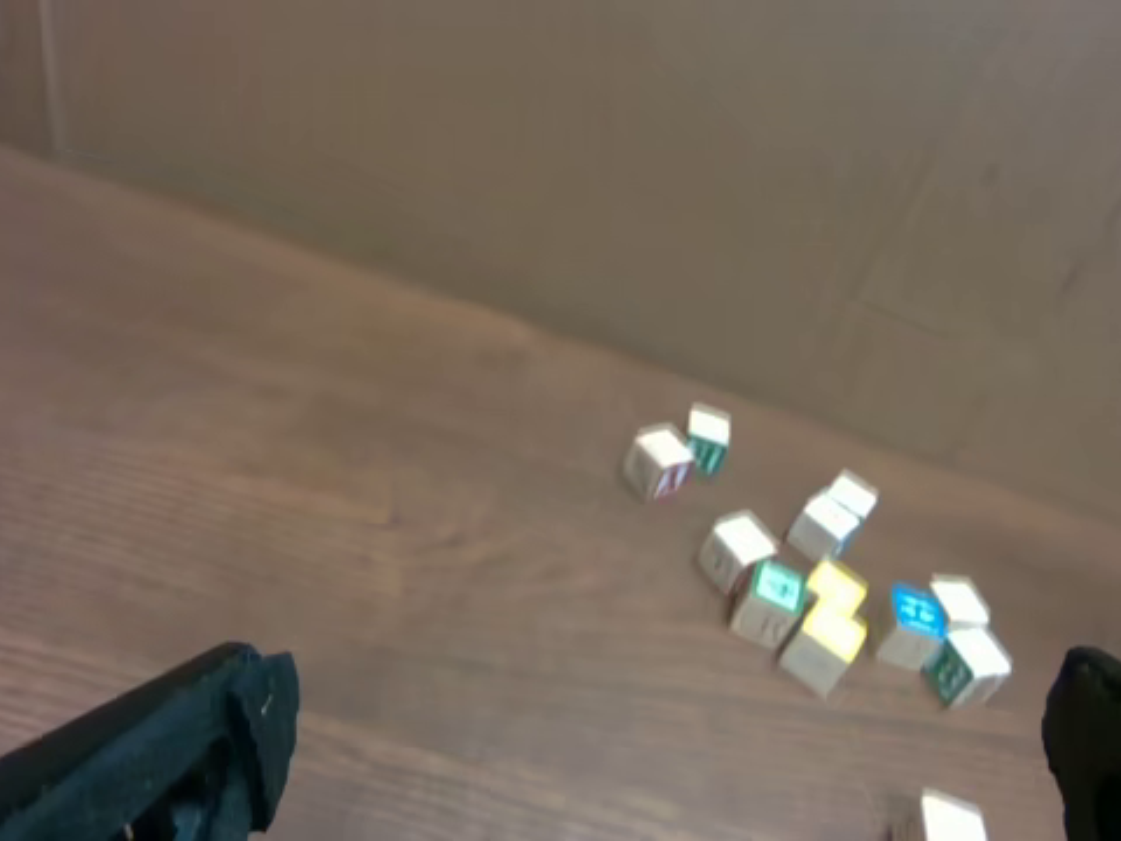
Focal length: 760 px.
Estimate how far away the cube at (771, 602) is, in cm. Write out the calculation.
Physical size ≈ 4.5 cm
Edges: (753, 642), (787, 567)
Size in pixels = √((787 - 753)² + (642 - 567)²) = 82 px
Depth = focal length · physical size / size in pixels = 760 · 4.5 / 82 = 41.7 cm
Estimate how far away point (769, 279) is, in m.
0.602
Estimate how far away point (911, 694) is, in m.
0.428
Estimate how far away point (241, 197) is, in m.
0.631
